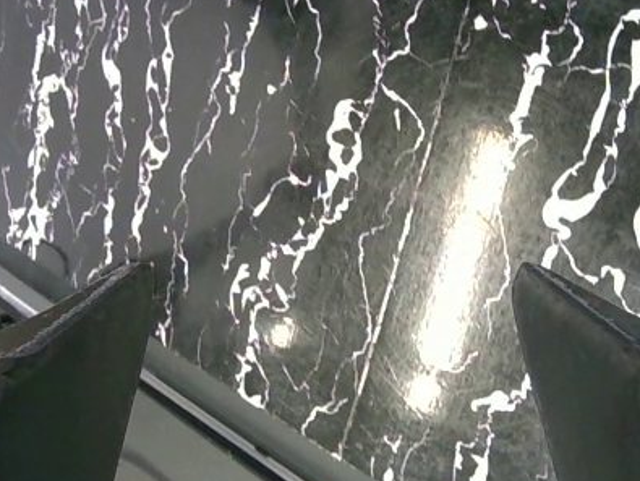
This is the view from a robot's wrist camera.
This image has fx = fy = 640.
<question>Estimate the distance between the camera and the point at <39, 0>.</question>
<answer>52.1 cm.</answer>
<question>The point at <532, 242>: more than 40 cm from the lens or not? (Y/N)</question>
<answer>N.</answer>
<question>What's the distance to the point at <525, 321> from the camera position?</question>
<answer>14.4 cm.</answer>
